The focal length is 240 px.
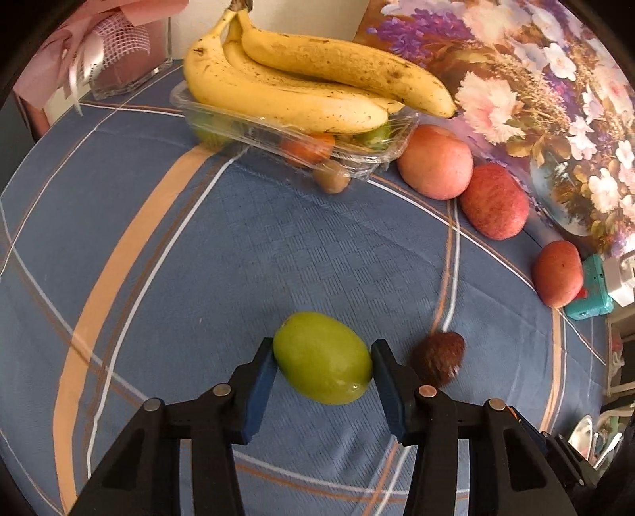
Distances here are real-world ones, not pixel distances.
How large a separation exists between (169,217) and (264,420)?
14.8 cm

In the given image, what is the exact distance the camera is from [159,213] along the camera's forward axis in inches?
5.68

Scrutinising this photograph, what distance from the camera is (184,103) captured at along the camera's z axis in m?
0.125

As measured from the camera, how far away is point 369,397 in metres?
0.137

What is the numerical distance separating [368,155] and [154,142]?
196 millimetres

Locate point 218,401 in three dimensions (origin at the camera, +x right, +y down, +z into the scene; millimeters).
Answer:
(-34, 40, 68)

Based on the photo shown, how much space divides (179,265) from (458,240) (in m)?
0.222

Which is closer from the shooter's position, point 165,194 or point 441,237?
point 165,194

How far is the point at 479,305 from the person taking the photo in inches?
6.84

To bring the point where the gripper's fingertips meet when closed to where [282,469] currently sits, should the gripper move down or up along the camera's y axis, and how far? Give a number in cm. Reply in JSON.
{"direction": "down", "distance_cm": 7.9}

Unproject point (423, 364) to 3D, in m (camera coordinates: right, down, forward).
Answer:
(0.061, 0.051, 0.132)

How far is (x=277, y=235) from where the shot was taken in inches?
6.22

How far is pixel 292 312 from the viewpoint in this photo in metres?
0.144

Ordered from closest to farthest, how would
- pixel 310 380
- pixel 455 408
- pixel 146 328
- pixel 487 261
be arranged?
pixel 455 408 → pixel 310 380 → pixel 146 328 → pixel 487 261

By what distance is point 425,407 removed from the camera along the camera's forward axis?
67 millimetres

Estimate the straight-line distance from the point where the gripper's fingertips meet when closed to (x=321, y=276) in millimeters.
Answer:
44

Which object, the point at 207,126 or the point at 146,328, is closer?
the point at 146,328

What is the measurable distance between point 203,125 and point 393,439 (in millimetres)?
264

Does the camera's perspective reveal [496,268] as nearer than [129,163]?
No

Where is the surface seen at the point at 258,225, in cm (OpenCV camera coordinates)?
(-4.2, -3.6, 15.7)

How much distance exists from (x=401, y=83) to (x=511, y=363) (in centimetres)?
24.7

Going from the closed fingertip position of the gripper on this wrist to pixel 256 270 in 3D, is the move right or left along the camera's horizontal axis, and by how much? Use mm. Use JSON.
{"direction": "left", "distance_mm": 40}

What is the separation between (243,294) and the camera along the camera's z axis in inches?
5.56

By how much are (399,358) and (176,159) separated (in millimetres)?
231

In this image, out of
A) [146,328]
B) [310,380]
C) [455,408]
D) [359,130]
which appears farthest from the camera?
[359,130]

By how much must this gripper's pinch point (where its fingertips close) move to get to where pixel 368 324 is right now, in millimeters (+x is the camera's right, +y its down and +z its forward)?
(31, -6, 21)

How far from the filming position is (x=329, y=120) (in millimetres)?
132
